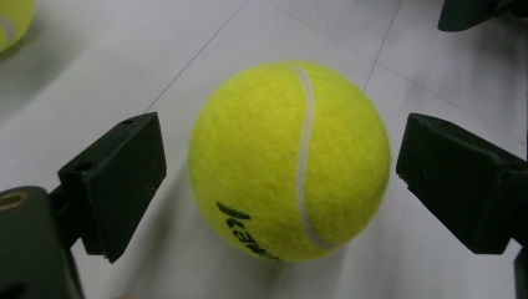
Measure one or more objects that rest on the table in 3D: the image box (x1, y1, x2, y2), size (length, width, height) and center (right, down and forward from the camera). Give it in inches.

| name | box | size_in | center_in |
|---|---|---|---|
| yellow tennis ball | [188, 61, 390, 260] | [2.1, 2.0, 2.5] | [0.1, 0.4, 3.6] |

